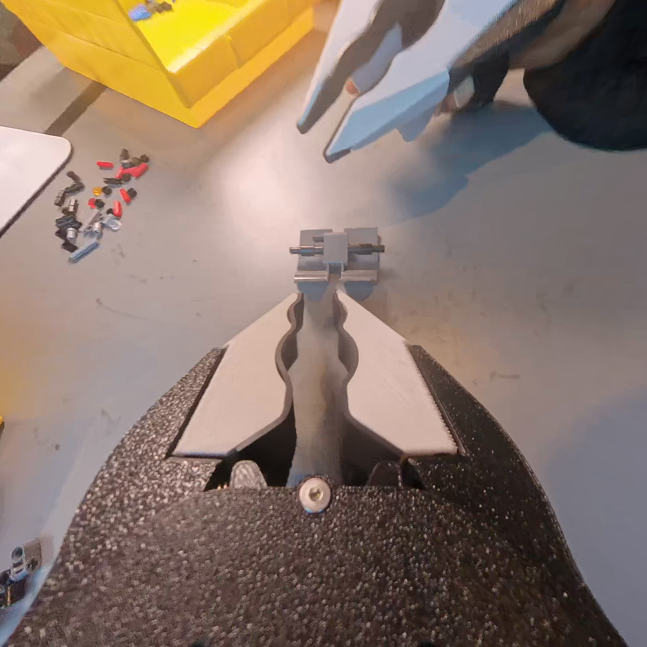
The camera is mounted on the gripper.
> What is the distance between the camera and the small grey brick assembly at 335,253? Tell me briefly.
I'd say 16.1 centimetres.
> What is the distance between the camera and the grey table at 175,349? Tell me briefly.
I'd say 18.0 centimetres.
> What is the distance between the camera and the spot at pixel 207,609? Tell me briefly.
I'd say 3.9 centimetres.
> What is the distance between the camera and the spot at pixel 273,137? Tell me briefly.
I'd say 24.6 centimetres.
